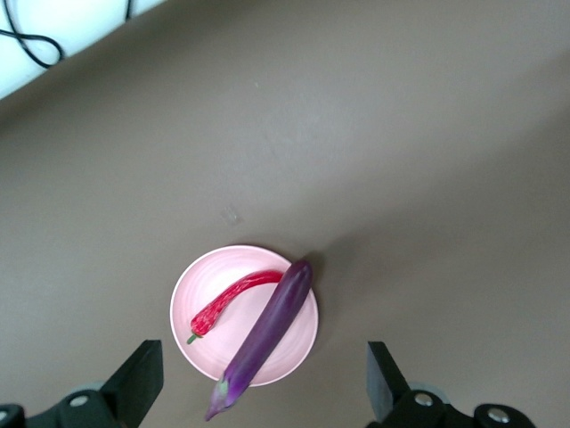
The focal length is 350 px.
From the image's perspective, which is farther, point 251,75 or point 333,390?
point 333,390

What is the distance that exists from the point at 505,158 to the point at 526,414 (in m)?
0.35

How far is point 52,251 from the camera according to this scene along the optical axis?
0.49 m

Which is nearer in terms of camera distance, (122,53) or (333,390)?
(122,53)

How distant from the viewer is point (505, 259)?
0.45m

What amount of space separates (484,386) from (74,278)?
23.42 inches

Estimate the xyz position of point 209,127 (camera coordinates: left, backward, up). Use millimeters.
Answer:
(102, -450, 118)

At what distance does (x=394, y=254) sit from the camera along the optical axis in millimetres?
455

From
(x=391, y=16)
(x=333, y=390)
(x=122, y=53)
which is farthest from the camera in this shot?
(x=333, y=390)

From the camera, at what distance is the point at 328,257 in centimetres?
46.2

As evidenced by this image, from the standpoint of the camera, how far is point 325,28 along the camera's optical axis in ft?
1.39

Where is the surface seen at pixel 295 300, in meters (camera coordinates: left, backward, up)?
(-0.009, -0.423, -0.100)

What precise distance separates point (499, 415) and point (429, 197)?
37.9cm

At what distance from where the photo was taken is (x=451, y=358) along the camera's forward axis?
1.535 ft

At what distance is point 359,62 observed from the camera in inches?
16.79

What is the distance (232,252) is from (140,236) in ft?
0.44

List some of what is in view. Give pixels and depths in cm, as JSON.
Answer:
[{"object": "shorter curved red chili pepper", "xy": [219, 304], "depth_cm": 46.1}, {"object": "long slim glossy purple eggplant", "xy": [264, 333], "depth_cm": 42.9}]

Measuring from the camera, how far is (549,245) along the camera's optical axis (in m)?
0.44
